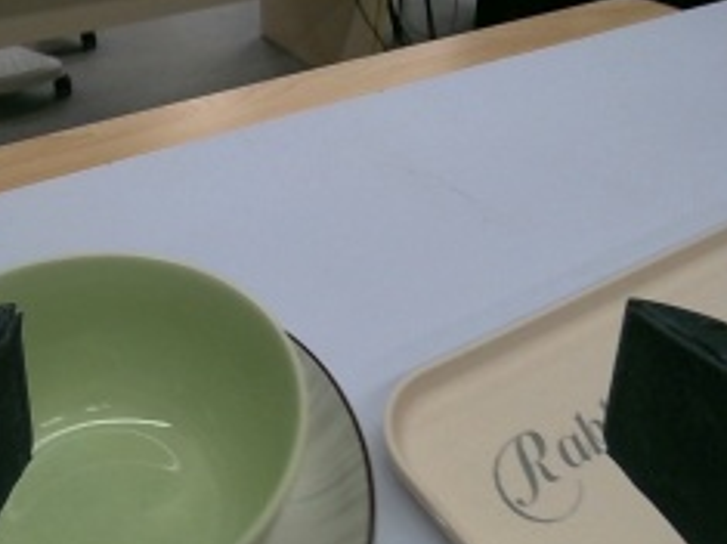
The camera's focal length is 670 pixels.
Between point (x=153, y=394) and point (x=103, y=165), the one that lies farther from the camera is point (x=103, y=165).
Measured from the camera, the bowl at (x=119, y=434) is 21.9 cm away.
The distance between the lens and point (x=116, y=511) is 20.1 cm.
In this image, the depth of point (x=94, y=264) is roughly 20.0 cm.
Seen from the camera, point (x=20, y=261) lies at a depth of 30.3 cm.
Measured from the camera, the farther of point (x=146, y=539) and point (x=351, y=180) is point (x=351, y=180).
